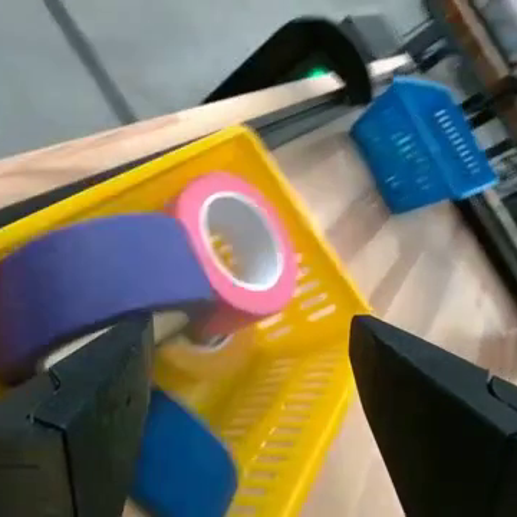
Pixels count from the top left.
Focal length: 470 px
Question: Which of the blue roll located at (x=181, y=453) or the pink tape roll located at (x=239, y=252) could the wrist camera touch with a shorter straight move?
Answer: the blue roll

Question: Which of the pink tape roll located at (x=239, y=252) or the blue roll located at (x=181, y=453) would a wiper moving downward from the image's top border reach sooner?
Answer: the pink tape roll

